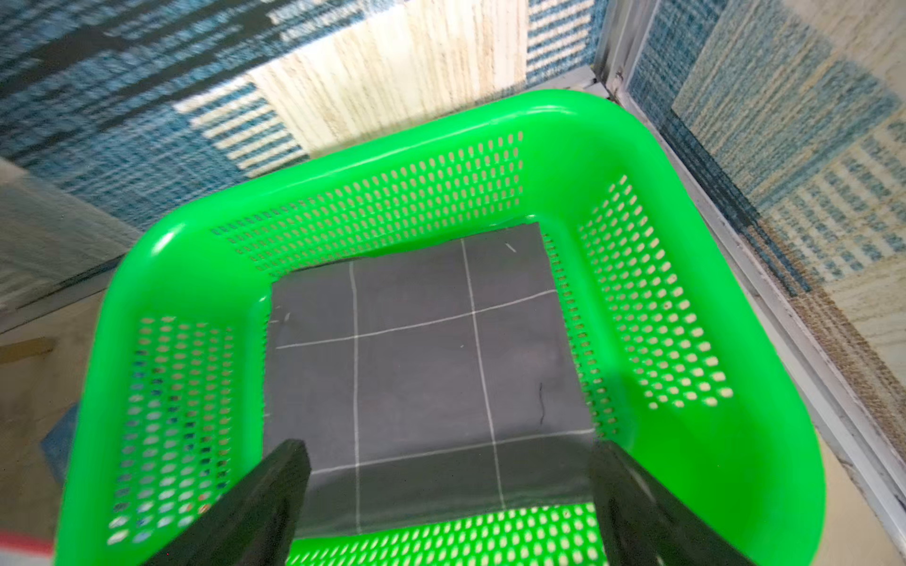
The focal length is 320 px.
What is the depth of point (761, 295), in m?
0.286
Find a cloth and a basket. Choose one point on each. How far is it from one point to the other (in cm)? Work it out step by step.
Cloth: at (423, 382), depth ≈ 23.5 cm
Basket: at (549, 158), depth ≈ 24.5 cm
Offset in the image plane ≈ 18.4 cm
Depth offset = 24.5 − 23.5 = 1.0 cm
Total distance = √(offset in the image plane² + depth offset²) = √(18.4² + 1.0²) = 18.4 cm
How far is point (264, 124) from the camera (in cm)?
30.5
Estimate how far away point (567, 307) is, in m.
0.264
